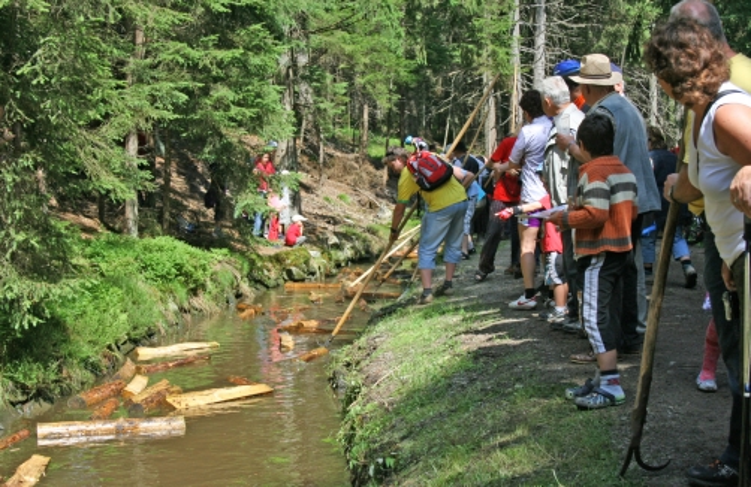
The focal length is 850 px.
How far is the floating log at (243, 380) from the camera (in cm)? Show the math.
Edges: (227, 380), (255, 383)
True size ≈ 31.9 cm
Apparent size = √((255 - 227)² + (383 - 380)²) = 28 px
Distance from the camera = focal length × true size / apparent size = 850 × 31.9 / 28 = 968.4 cm
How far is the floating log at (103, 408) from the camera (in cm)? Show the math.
Edges: (91, 419), (118, 398)
True size ≈ 34.9 cm
Apparent size = √((118 - 91)² + (419 - 398)²) = 34 px
Distance from the camera = focal length × true size / apparent size = 850 × 34.9 / 34 = 872.5 cm
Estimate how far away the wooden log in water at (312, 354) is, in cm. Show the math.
Edges: (300, 359), (327, 348)
True size ≈ 38.4 cm
Apparent size = √((327 - 300)² + (359 - 348)²) = 29 px
Distance from the camera = focal length × true size / apparent size = 850 × 38.4 / 29 = 1125.5 cm
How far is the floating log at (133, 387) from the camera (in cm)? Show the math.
Edges: (146, 375), (125, 398)
True size ≈ 33.5 cm
Apparent size = √((146 - 125)² + (398 - 375)²) = 31 px
Distance from the camera = focal length × true size / apparent size = 850 × 33.5 / 31 = 918.5 cm
